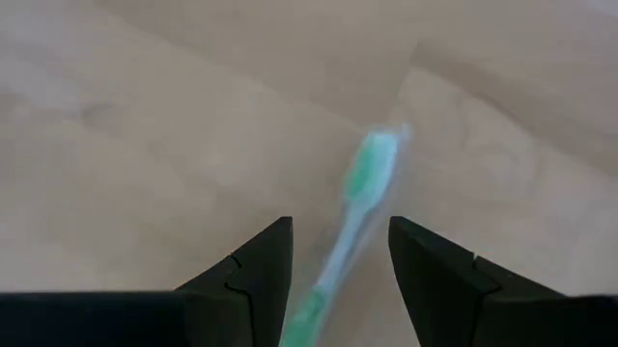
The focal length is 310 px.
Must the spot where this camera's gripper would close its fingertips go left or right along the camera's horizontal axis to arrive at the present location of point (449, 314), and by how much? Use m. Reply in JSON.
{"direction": "right", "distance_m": 0.020}

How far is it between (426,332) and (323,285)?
4.6cm

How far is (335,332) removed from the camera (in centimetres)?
11.9

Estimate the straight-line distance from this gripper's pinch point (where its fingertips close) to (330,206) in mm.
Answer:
15

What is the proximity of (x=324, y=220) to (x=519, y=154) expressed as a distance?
0.277 feet

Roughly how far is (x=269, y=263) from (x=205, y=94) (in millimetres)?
81

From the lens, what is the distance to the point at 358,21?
0.13 m

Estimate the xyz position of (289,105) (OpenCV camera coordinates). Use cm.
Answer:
(-0.8, -2.8, 12.5)

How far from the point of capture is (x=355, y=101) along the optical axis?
12.7 cm

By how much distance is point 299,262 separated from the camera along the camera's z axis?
121mm

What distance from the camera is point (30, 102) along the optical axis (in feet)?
0.40

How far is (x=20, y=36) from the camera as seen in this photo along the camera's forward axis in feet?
0.40

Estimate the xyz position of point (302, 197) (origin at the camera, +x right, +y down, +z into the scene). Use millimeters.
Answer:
(-3, 8, 123)

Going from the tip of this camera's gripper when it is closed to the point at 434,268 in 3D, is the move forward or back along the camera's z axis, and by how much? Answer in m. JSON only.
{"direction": "back", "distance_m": 0.034}

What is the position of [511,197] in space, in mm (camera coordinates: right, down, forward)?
(82, 9, 126)

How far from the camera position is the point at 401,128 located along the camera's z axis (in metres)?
0.13

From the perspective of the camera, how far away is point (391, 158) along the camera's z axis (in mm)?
123

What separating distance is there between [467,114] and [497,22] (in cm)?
4.3

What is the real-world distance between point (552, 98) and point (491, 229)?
0.06m

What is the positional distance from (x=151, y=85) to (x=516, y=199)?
15.4 cm

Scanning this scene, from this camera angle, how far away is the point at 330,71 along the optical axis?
127 mm

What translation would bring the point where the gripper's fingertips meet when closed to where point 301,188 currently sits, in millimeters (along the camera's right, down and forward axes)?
(-14, -14, 14)
